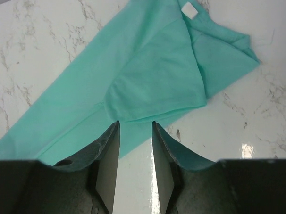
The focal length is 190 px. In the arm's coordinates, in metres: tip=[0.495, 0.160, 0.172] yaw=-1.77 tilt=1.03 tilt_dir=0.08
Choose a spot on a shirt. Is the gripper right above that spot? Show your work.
Shirt: at (143, 77)
Going straight down, the gripper lands at: (177, 123)
Offset right in the picture ≈ -0.052 m
Offset up in the picture ≈ 0.076 m
Picture right, in the arm's axes = (cos(yaw), sin(yaw)) = (cos(-1.77), sin(-1.77)) = (-0.198, -0.980)
Picture up, in the arm's axes = (-sin(yaw), cos(yaw)) = (0.980, -0.198)
Move = offset right × picture right + offset up × picture up = -0.052 × (-0.198, -0.980) + 0.076 × (0.980, -0.198) = (0.085, 0.036) m
New position = tip + move = (0.495, 0.160) + (0.085, 0.036) = (0.580, 0.196) m
Length of the move = √(0.085² + 0.036²) = 0.092 m
Lined up (within 0.02 m)? 0.092 ≥ 0.02, so no
